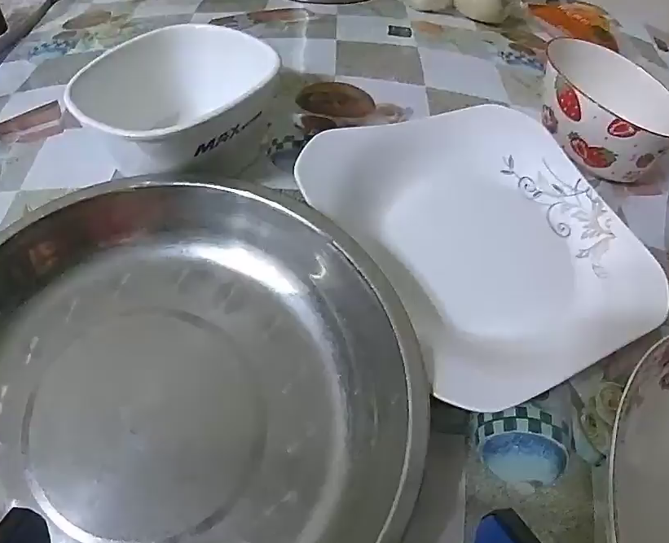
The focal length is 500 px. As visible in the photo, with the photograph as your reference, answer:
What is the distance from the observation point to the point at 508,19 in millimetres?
458

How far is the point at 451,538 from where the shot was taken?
17.5cm

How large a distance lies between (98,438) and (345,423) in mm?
107

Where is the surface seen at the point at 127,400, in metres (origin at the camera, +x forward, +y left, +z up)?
(0.200, 0.090, -0.055)

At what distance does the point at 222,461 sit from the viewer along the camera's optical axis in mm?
188

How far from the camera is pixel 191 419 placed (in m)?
0.197

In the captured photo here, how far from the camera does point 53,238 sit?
22.4cm

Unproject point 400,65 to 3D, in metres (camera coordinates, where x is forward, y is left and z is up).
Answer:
(0.368, -0.055, 0.163)

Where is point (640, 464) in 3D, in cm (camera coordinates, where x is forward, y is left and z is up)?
(19.1, -14.8, -8.0)

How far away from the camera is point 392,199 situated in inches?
10.63

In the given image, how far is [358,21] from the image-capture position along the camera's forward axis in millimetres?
416

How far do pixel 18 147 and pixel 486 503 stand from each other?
0.365m

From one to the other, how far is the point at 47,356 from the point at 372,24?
1.236 feet

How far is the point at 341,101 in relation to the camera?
334mm

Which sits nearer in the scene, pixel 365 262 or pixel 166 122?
pixel 365 262

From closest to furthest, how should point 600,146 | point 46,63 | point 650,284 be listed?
point 650,284, point 600,146, point 46,63

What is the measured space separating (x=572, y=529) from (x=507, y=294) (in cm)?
11.7

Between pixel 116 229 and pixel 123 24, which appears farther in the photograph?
pixel 123 24

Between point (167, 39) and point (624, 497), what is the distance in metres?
0.353

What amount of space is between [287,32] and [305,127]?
0.460 feet

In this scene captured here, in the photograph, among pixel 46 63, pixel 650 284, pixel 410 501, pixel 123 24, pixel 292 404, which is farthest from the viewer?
pixel 123 24

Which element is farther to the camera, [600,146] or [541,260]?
[600,146]

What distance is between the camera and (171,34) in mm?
281
